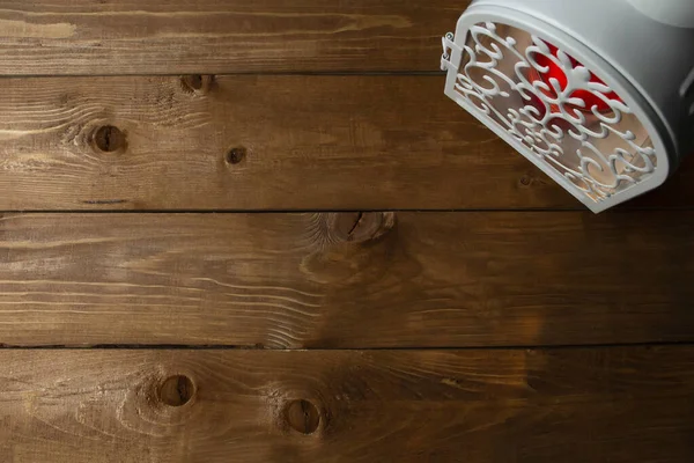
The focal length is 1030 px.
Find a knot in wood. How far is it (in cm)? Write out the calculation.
Location: (360, 226)
Opposite edges: (329, 228), (395, 222)
Apparent span = √((395 − 329)² + (228 − 222)²) = 66 px
Actual span ≈ 4.4 cm
Depth = focal length × actual span ÷ apparent span = 1030 × 4.4 ÷ 66 = 68.7 cm
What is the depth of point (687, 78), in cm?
49.4
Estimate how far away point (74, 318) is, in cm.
67.8
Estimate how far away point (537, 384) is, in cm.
66.7
